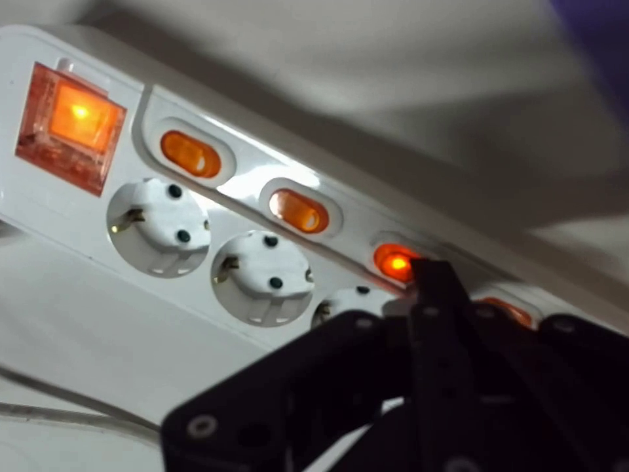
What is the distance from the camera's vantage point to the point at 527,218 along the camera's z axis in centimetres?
19.2

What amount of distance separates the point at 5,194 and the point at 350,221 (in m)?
0.126

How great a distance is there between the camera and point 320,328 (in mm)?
118

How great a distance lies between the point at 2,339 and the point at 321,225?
0.662ft

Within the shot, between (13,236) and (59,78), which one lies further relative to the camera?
(13,236)

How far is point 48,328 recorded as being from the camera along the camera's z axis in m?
0.257

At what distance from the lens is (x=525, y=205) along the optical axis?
0.623ft

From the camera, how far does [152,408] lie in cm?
26.6

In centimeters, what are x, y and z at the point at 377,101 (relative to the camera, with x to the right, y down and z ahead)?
(2.5, -5.2, 18.5)

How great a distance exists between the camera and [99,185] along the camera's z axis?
176mm

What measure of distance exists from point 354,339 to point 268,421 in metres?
0.032

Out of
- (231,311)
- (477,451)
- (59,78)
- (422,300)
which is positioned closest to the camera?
(477,451)

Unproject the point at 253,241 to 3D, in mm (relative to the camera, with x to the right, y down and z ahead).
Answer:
(-24, 2, 191)

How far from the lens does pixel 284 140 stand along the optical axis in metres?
0.176

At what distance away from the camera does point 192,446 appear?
8.2 cm

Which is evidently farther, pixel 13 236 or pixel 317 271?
pixel 13 236

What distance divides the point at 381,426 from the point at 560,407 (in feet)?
0.106
